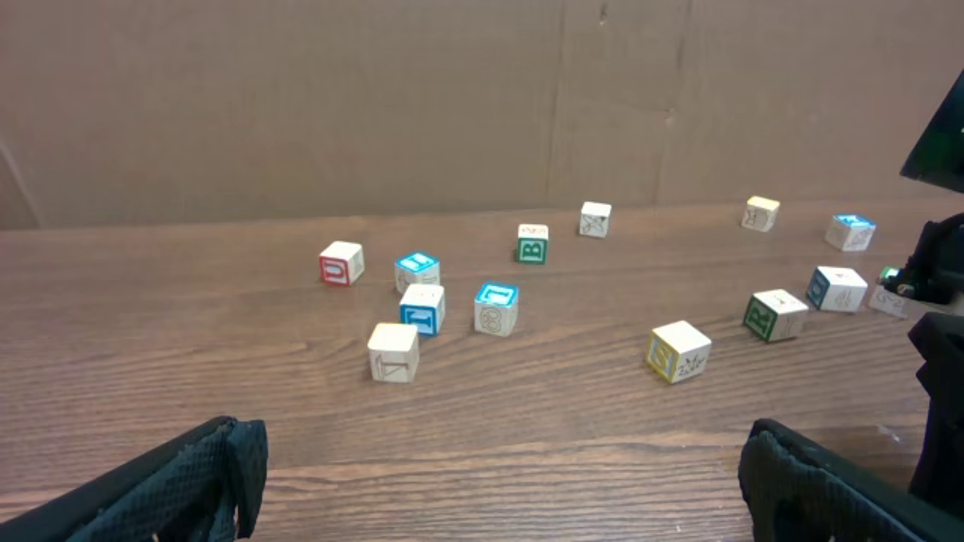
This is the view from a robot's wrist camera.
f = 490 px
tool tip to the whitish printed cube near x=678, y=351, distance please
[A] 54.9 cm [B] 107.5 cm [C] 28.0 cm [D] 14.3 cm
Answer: C
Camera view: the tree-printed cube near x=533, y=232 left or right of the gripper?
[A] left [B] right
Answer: B
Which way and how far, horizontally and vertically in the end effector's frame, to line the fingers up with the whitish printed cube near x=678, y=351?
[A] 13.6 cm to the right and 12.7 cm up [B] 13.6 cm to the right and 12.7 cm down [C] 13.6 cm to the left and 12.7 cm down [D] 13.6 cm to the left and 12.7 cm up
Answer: B
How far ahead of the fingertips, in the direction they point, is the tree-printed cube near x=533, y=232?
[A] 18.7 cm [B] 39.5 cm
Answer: B
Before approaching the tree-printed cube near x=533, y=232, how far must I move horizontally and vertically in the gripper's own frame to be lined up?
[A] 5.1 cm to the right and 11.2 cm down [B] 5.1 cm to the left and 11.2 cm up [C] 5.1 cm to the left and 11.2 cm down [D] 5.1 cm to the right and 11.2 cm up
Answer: A
